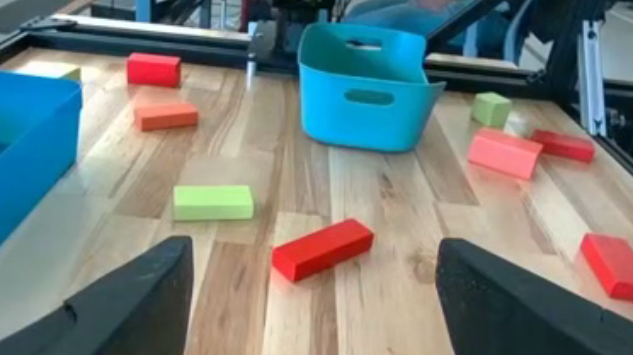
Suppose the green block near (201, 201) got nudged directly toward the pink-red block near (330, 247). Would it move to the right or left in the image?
right

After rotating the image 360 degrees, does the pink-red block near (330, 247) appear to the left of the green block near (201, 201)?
no

